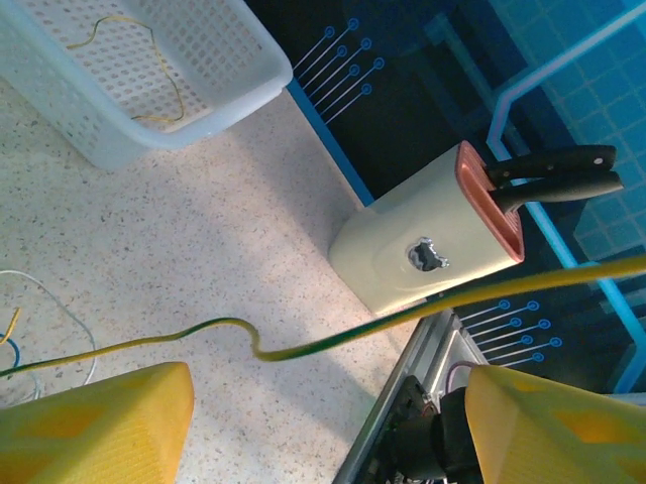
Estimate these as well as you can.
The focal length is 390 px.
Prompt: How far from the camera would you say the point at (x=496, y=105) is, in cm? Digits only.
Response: 56.0

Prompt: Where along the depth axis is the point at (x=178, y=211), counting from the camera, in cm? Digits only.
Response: 38.7

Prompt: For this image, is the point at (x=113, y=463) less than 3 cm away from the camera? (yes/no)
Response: No.

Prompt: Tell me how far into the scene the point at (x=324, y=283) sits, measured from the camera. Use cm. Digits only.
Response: 49.4

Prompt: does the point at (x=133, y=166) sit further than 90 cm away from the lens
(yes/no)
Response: No.

